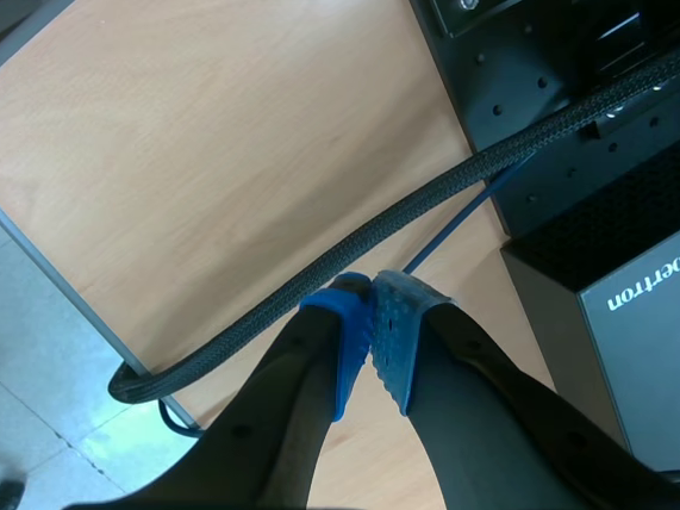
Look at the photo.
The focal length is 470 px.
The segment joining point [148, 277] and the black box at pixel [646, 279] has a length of 10.5 in.
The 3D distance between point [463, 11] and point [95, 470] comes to 48.3 in.
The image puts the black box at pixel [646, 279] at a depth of 9.6 in.
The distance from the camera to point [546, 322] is 11.8 in.
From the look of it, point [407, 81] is 10.3 in from the camera.
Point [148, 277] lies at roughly 10.3 in from the camera.
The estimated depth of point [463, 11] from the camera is 9.4 in.
